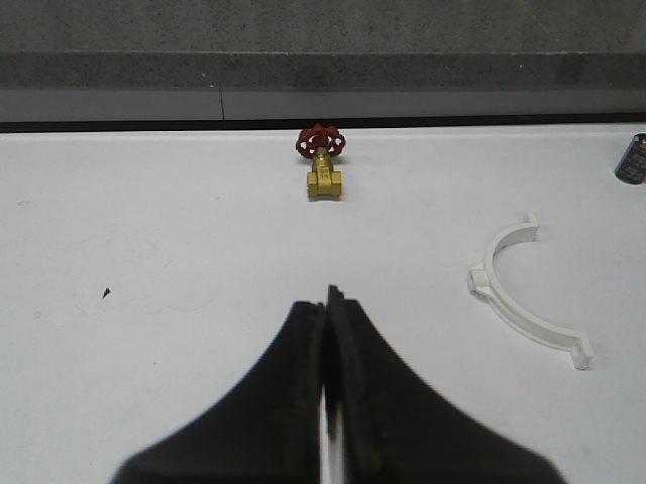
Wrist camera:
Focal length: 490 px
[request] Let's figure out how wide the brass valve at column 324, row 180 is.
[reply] 2.8cm
